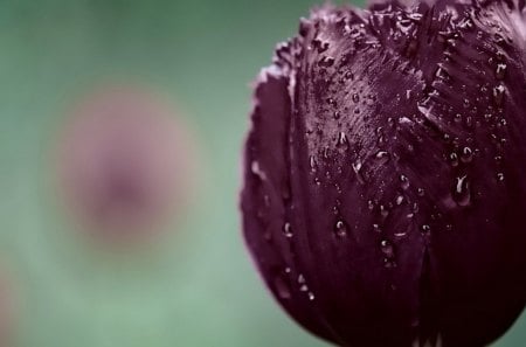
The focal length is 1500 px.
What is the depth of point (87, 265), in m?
0.49
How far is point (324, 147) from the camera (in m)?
0.27
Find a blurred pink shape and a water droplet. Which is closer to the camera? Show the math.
Blurred pink shape: pixel (124, 164), depth ≈ 50.7 cm
Water droplet: pixel (462, 191), depth ≈ 26.0 cm
Comparison: 26.0 < 50.7
Closer: water droplet
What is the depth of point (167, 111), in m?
0.50
